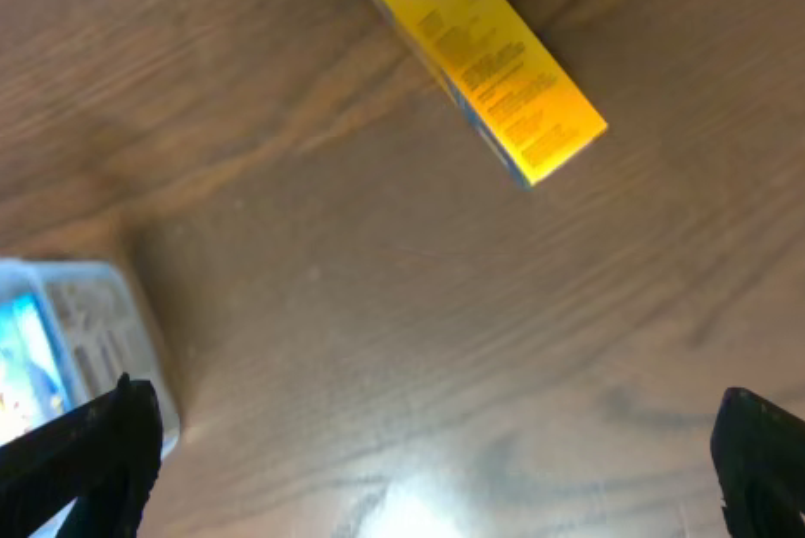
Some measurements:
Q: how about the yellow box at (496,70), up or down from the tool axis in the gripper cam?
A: Up
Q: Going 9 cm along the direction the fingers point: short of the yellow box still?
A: Yep
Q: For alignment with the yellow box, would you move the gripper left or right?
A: Right
